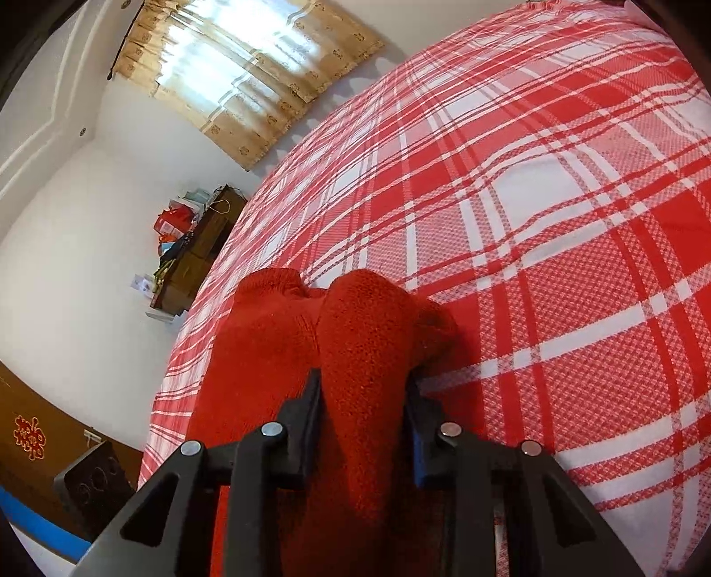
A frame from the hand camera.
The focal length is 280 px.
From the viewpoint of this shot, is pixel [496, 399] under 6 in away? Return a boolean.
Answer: True
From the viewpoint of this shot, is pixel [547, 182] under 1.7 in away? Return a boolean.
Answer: False
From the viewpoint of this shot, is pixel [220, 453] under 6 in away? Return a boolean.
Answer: True
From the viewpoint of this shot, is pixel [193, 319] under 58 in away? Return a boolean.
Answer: True
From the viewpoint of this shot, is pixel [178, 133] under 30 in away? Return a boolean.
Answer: False
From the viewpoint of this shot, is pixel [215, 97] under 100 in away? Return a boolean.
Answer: True
